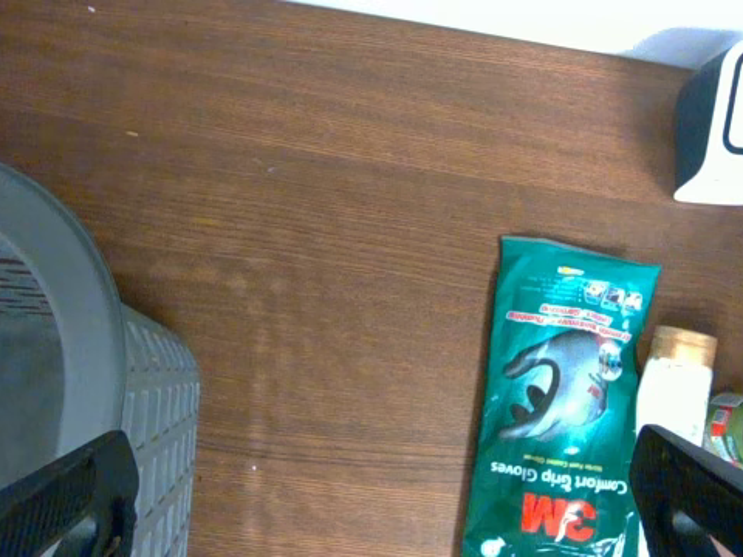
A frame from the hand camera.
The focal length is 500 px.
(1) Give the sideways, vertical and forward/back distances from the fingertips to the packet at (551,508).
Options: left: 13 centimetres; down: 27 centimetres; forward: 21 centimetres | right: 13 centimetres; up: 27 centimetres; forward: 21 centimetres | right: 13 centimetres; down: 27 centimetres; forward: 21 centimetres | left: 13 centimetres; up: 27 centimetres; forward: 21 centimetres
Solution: right: 13 centimetres; down: 27 centimetres; forward: 21 centimetres
